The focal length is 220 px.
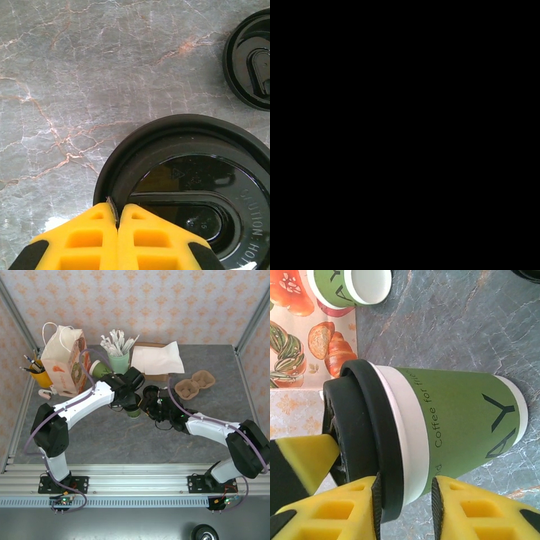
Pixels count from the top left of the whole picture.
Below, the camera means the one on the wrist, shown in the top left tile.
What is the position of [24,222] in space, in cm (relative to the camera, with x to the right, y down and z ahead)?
(-10.8, 8.6, 20.6)

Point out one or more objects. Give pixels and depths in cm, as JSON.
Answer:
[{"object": "counter", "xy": [22, 84], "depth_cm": 19.7}]

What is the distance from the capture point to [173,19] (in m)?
0.211

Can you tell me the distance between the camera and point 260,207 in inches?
3.71

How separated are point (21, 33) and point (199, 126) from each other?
18.6 cm

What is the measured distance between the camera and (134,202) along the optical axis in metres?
0.091

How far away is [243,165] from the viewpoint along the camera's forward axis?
0.090 metres

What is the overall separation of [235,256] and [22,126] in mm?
189

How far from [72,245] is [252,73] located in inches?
8.64

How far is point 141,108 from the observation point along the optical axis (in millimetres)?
213

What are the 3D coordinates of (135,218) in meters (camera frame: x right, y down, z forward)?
(0.000, 0.031, 0.082)

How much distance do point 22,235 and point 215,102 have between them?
0.754 ft

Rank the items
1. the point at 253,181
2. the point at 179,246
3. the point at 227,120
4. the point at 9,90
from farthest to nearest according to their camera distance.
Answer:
the point at 227,120 → the point at 9,90 → the point at 253,181 → the point at 179,246

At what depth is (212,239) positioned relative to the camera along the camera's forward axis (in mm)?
104

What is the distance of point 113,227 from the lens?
7.1cm

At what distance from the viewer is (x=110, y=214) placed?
81mm

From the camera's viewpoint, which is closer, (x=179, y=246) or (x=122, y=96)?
(x=179, y=246)

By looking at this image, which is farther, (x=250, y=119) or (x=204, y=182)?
(x=250, y=119)
